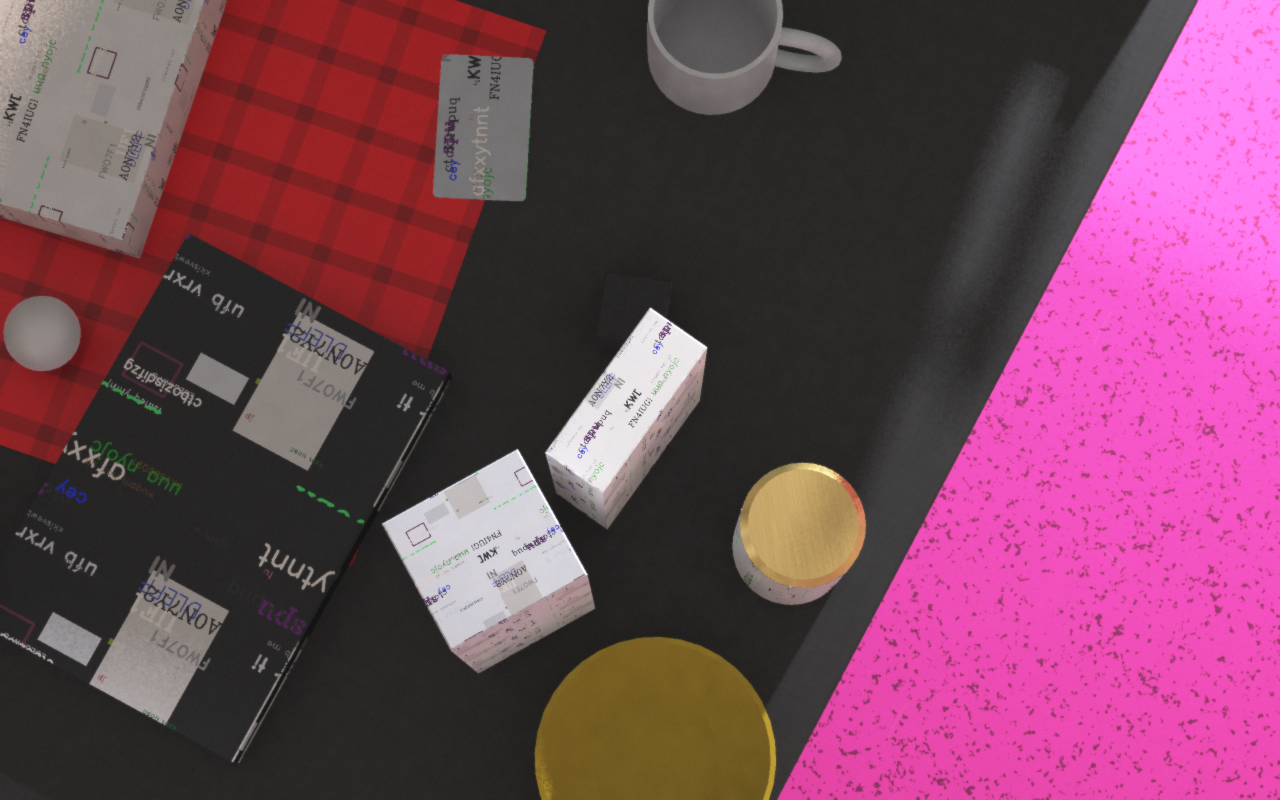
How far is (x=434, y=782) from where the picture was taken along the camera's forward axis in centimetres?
146.4

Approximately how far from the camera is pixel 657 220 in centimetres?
151.4

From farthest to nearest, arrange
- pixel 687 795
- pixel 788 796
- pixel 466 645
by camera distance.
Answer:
pixel 788 796 > pixel 687 795 > pixel 466 645

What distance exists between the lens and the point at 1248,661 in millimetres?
2115

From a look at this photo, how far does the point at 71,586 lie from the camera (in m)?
1.457

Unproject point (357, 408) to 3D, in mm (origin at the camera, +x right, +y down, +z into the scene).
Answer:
(-159, 5, 1472)

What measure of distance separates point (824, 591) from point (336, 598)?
27.8cm

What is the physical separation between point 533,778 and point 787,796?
66.8 cm

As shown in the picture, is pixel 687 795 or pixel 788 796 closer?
pixel 687 795

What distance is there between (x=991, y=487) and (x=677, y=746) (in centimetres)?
73.6

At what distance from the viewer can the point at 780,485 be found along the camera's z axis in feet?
4.485

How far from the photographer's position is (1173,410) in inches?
84.54

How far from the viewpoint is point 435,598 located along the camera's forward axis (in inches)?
49.76

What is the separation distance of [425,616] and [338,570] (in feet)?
0.190

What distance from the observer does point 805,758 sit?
210.4cm

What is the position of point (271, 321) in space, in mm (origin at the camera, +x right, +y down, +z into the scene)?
(-209, -45, 1480)

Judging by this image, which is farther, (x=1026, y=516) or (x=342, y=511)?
(x=1026, y=516)
